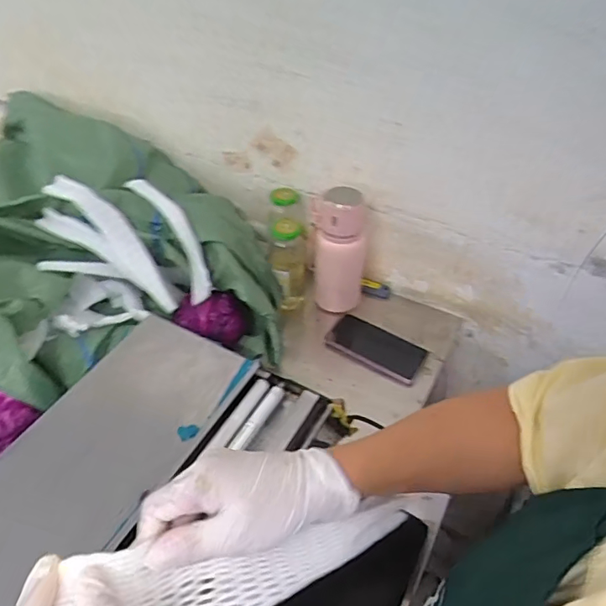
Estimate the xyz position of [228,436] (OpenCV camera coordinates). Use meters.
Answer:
(-0.080, 0.143, 0.553)

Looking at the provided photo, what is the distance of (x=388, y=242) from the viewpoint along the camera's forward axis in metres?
0.833

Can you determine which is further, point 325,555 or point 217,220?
point 217,220

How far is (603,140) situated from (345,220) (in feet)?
1.090

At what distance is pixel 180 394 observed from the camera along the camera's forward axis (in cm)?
59.5

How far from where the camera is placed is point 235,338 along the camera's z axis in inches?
29.90

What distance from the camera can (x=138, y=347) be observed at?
61.9cm

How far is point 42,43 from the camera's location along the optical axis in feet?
3.015

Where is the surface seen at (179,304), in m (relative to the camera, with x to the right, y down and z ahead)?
(-0.183, 0.002, 0.761)

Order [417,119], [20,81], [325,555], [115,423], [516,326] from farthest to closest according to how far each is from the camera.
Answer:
[20,81] → [516,326] → [417,119] → [115,423] → [325,555]

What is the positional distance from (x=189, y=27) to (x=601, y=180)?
0.583m

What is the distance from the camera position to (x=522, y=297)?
2.611 ft

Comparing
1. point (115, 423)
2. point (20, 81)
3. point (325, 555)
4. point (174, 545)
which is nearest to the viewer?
point (174, 545)

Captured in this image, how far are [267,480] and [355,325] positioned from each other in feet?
1.709

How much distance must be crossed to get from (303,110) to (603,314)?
1.740 ft

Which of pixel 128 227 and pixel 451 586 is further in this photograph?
pixel 128 227

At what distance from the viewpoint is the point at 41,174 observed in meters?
0.860

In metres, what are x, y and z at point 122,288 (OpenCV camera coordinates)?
(-0.276, -0.022, 0.787)

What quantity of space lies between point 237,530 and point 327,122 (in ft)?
1.909

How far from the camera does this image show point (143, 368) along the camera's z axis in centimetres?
60.8

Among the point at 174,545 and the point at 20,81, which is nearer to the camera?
the point at 174,545

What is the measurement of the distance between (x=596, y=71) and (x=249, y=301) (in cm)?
50.1

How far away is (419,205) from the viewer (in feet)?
2.507
